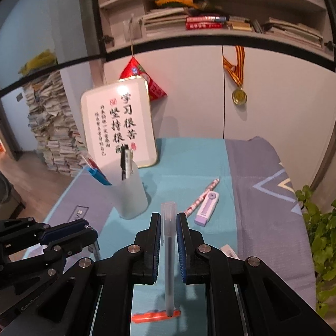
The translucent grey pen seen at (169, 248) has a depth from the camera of 4.7 inches.
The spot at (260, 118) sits 21.5 inches from the camera.
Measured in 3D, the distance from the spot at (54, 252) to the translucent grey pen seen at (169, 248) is 3.9 inches.
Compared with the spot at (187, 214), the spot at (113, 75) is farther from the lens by 13.0 inches.
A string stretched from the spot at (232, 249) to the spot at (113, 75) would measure 29.9 inches.
